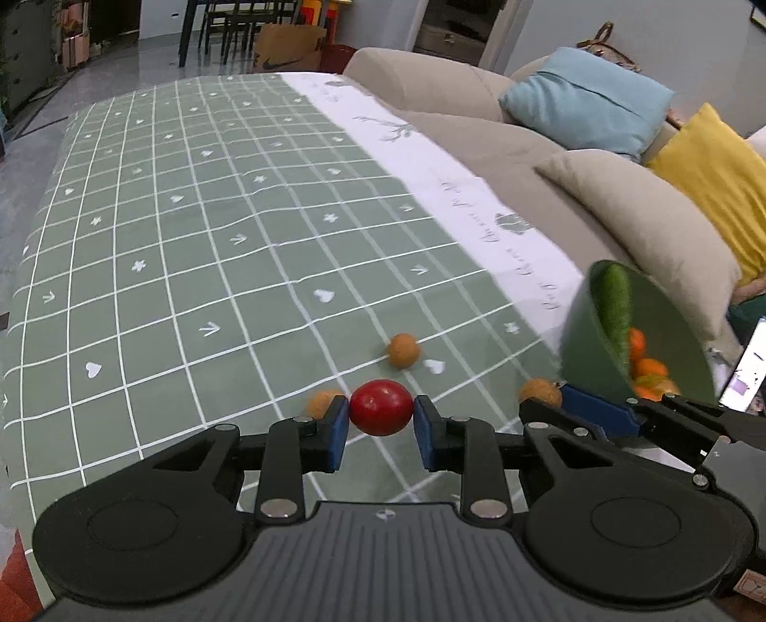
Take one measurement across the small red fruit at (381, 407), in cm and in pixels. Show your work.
Physical size ≈ 2.4 cm
Endpoints: (381, 379), (381, 436)
Size in pixels = 436 − 379 = 57 px
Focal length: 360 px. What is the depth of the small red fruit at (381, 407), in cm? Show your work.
Depth = focal length × physical size / size in pixels = 360 × 2.4 / 57 = 15.2 cm
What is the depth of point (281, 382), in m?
0.231
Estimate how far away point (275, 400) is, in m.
0.222
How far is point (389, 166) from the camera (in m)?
0.456
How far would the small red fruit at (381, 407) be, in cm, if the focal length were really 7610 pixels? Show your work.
Depth = focal length × physical size / size in pixels = 7610 × 2.4 / 57 = 320.4 cm
